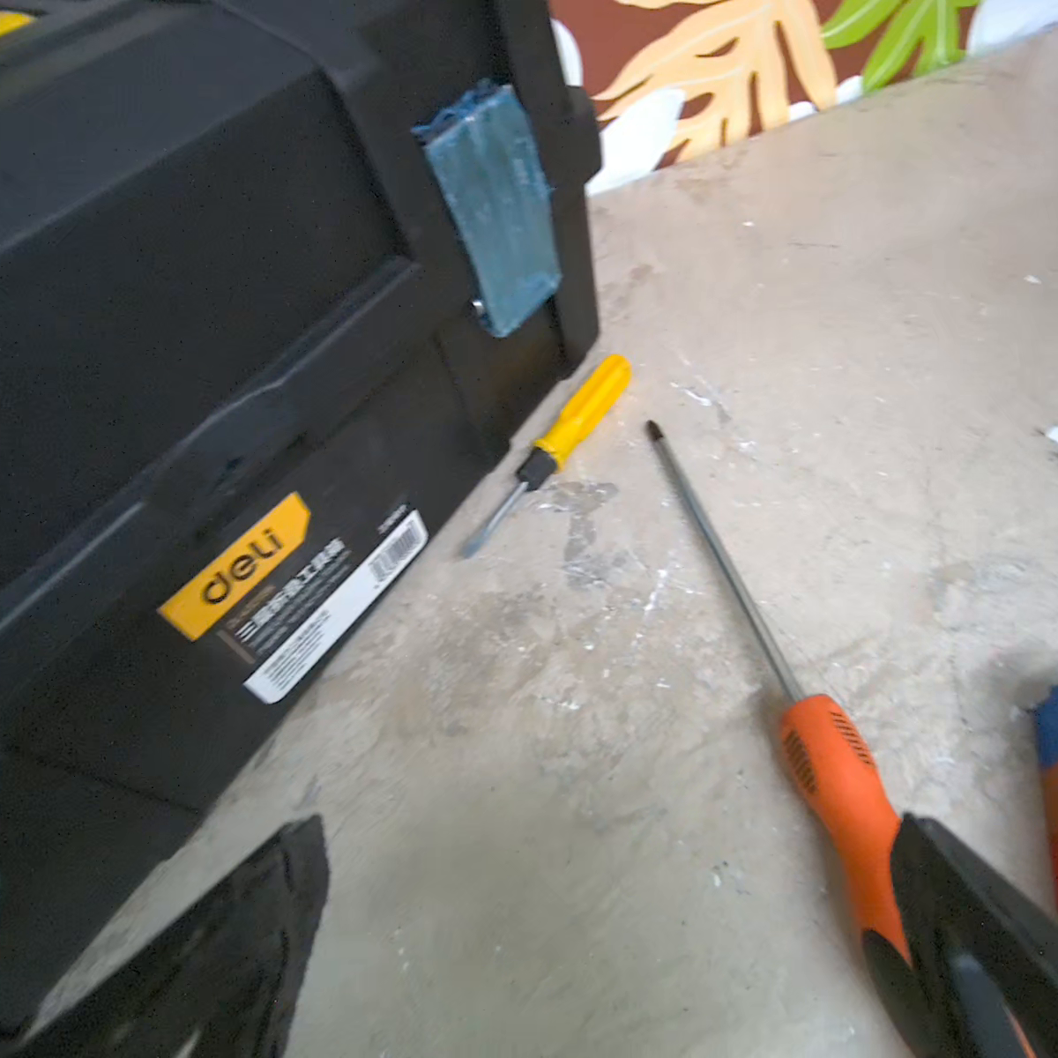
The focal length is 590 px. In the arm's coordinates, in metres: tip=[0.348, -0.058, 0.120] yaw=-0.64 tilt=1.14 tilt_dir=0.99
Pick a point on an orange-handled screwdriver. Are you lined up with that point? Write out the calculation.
Orange-handled screwdriver: at (830, 762)
Where the gripper would land if it went straight down: (666, 932)
Gap right in the picture ≈ 0.053 m
Gap up in the picture ≈ 0.037 m
Picture right, in the arm's axes = (cos(yaw), sin(yaw)) = (cos(-0.64), sin(-0.64)) = (0.802, -0.597)
Picture up, in the arm's axes = (-sin(yaw), cos(yaw)) = (0.597, 0.802)
Move = gap right · picture right + gap up · picture up = 0.053 · (0.802, -0.597) + 0.037 · (0.597, 0.802) = (0.065, -0.002) m
Target = tip + move = (0.348, -0.058) + (0.065, -0.002) = (0.413, -0.060) m
Distance to move = √(0.065² + (-0.002)²) = 0.065 m
Lined up (within 0.02 m)? 0.065 ≥ 0.02, so no
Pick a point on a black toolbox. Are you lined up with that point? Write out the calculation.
Black toolbox: at (148, 391)
Where the gripper would land if it went straight down: (666, 932)
Gap right in the picture ≈ -0.116 m
Gap up in the picture ≈ 0.098 m
Picture right, in the arm's axes = (cos(yaw), sin(yaw)) = (cos(-0.64), sin(-0.64)) = (0.802, -0.597)
Picture up, in the arm's axes = (-sin(yaw), cos(yaw)) = (0.597, 0.802)
Move = gap right · picture right + gap up · picture up = -0.116 · (0.802, -0.597) + 0.098 · (0.597, 0.802) = (-0.035, 0.148) m
Target = tip + move = (0.348, -0.058) + (-0.035, 0.148) = (0.313, 0.090) m
Distance to move = √((-0.035)² + 0.148²) = 0.152 m
Lined up (within 0.02 m)? 0.152 ≥ 0.02, so no
